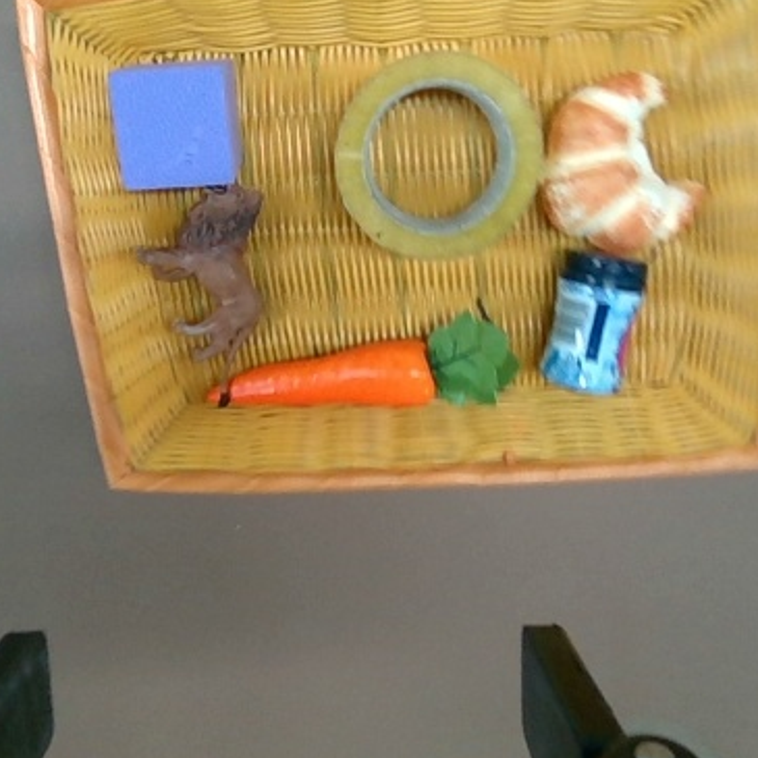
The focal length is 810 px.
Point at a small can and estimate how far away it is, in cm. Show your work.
Pixel: (601, 291)
Edge pixels: (579, 389), (608, 257)
Size in pixels = sqrt((608 - 579)**2 + (389 - 257)**2) = 135 px
Actual size ~ 7.7 cm
Distance from the camera = focal length * actual size / size in pixels = 810 * 7.7 / 135 = 46.2 cm
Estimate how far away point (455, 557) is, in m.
0.542
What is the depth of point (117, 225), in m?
0.468
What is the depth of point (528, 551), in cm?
53.8
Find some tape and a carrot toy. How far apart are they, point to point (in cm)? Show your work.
Tape: at (412, 235), depth ~ 44.4 cm
Carrot toy: at (464, 364), depth ~ 47.7 cm
Difference in the image plane ~ 7.9 cm
Depth difference = 47.7 - 44.4 = 3.3 cm
Total distance = sqrt(difference in the image plane**2 + depth difference**2) = sqrt(7.9**2 + 3.3**2) = 8.6 cm
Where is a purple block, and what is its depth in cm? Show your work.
Pixel: (177, 111)
Edge pixels: (170, 65), (182, 187)
Size in pixels = sqrt((182 - 170)**2 + (187 - 65)**2) = 123 px
Actual size ~ 6.1 cm
Distance from the camera = focal length * actual size / size in pixels = 810 * 6.1 / 123 = 40.2 cm
